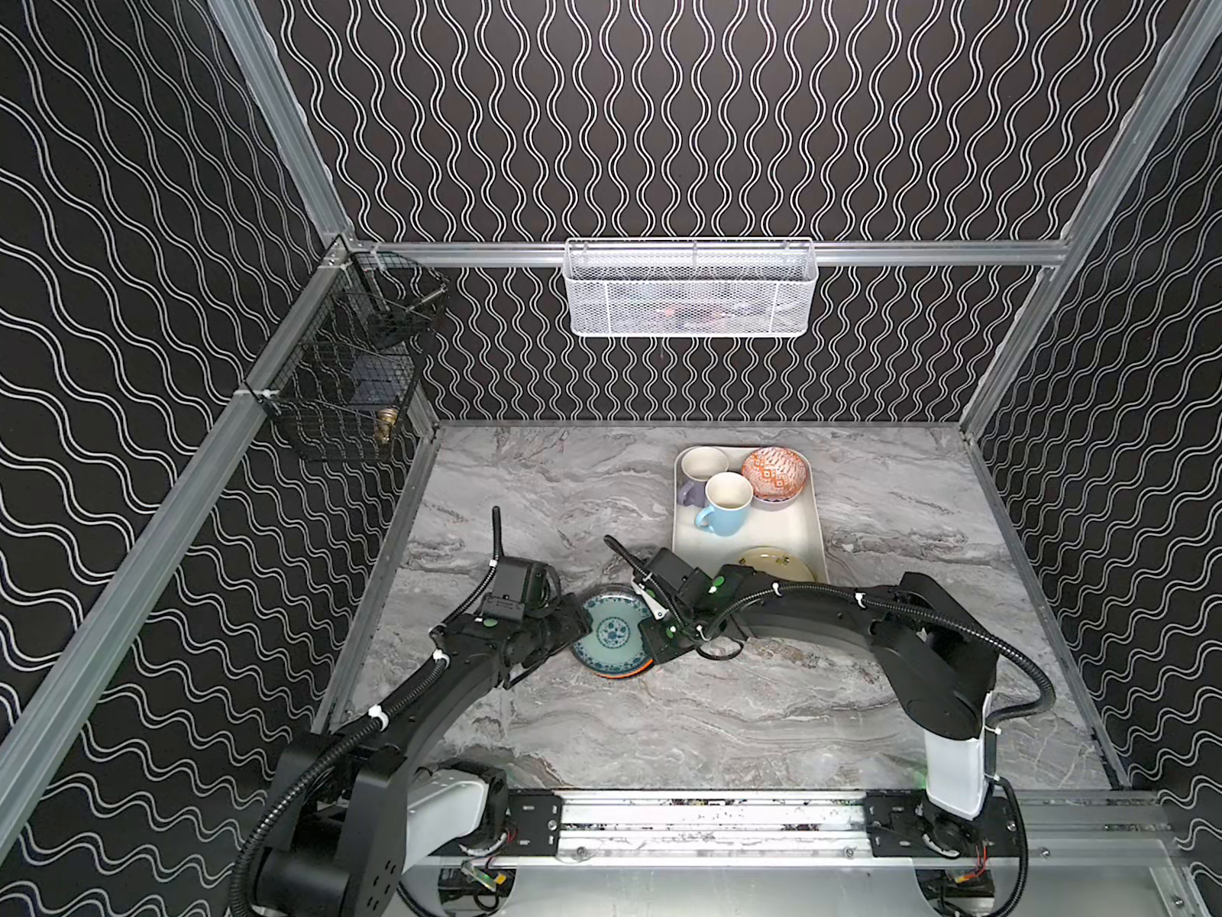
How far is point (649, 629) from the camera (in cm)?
79.9
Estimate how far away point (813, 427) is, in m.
1.239
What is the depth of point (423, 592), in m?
0.980
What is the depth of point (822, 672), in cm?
89.6
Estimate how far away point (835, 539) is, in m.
1.049
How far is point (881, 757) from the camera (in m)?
0.818
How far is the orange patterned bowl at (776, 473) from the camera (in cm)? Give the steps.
Physical size ≈ 11.4 cm
Opposite edges: (745, 473), (806, 473)
Size in pixels = 806 − 745 = 61 px
Focal length ≈ 570 px
Distance = focal length × physical size / size in pixels = 570 × 11.4 / 61 = 106.5 cm
